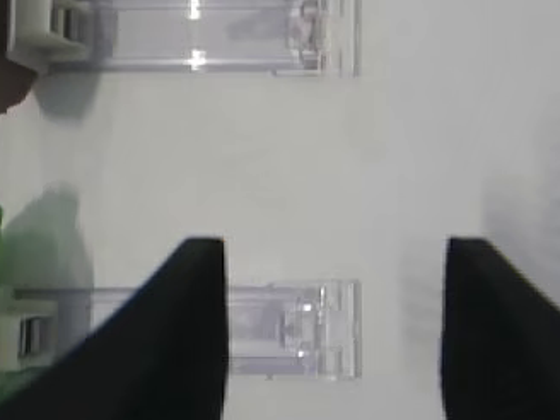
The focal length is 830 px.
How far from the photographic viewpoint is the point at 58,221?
0.374 m

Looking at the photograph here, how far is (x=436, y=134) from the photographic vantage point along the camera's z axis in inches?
13.77

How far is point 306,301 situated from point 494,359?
0.866ft

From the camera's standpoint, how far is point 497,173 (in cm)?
34.5

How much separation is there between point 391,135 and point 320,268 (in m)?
0.064

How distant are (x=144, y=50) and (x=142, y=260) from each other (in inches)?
3.62

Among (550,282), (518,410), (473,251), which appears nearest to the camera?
(518,410)

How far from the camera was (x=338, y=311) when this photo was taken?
35.4 centimetres

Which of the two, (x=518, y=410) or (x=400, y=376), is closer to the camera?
(x=518, y=410)

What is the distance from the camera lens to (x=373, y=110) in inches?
13.94

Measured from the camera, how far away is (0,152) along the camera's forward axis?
1.244ft

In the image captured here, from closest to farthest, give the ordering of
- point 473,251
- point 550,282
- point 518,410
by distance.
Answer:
point 518,410 < point 473,251 < point 550,282

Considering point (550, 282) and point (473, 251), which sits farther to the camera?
point (550, 282)

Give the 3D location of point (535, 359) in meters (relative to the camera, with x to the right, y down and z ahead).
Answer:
(0.026, 0.015, 0.084)

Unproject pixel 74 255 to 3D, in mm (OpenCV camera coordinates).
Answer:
(-88, 19, 372)

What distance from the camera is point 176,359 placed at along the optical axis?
0.303 feet

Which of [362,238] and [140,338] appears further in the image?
[362,238]

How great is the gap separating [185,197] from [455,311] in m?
0.261

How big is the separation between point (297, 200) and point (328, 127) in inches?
1.35

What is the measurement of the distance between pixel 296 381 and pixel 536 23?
0.597 feet

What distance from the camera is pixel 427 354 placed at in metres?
0.349

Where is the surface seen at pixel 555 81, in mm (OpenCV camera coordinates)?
(116, -54, 342)

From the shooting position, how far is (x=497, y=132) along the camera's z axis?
346 millimetres
